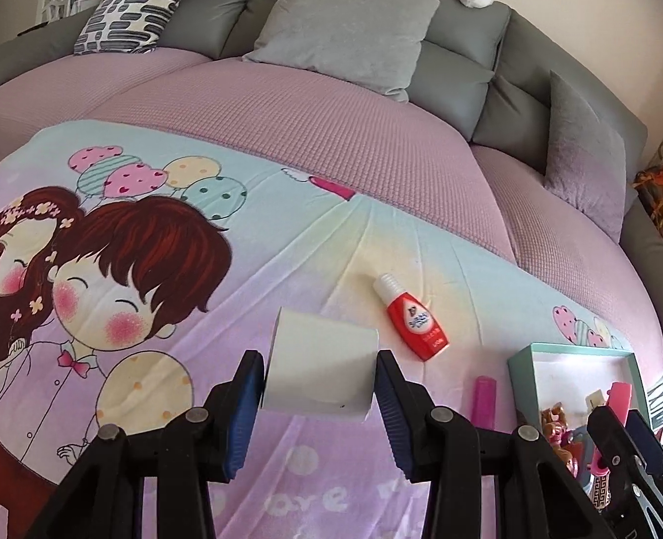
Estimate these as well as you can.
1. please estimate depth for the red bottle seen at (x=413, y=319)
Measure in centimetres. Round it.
21 cm.
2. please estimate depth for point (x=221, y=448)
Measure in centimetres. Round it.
6 cm.
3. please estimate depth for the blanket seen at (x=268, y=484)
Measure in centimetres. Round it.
13 cm.
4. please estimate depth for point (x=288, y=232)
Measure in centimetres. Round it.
25 cm.
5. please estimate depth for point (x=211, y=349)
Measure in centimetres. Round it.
17 cm.
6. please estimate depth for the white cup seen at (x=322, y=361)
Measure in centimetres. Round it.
11 cm.
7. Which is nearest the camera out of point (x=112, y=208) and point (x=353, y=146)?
Point (x=112, y=208).
